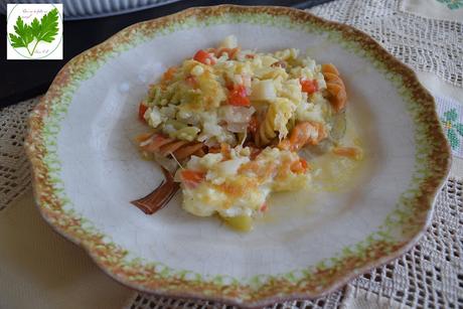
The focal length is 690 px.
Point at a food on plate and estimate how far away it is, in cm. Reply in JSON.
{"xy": [240, 128], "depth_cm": 40.2}
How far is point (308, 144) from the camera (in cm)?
40.9
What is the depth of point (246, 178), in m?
0.372
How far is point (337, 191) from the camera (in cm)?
38.3
